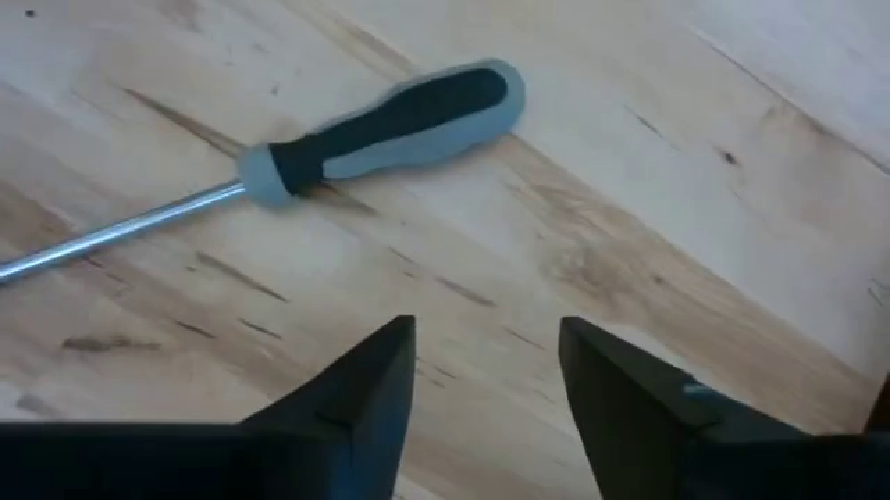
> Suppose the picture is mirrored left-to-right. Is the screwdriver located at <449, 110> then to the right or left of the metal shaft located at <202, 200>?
Left
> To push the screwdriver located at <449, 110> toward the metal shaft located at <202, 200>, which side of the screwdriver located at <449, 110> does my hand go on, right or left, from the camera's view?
Right
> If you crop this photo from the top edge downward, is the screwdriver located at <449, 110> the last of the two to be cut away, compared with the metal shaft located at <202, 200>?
No
